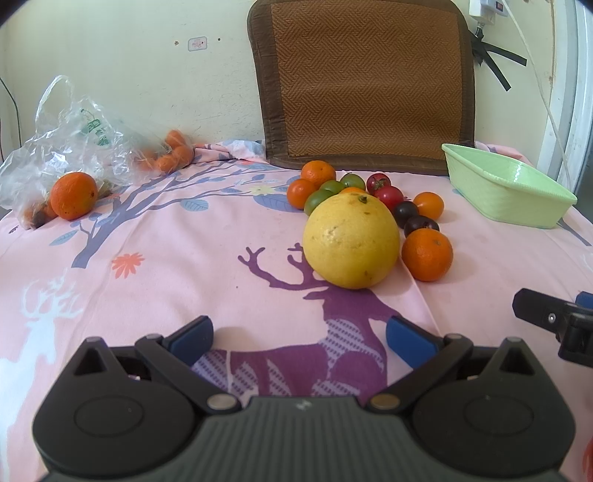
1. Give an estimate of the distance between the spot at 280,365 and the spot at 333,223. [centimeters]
about 8.6 cm
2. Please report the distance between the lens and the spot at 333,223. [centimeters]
about 16.3 cm
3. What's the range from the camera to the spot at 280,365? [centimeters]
about 13.8 cm
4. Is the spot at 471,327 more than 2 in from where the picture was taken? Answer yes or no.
yes
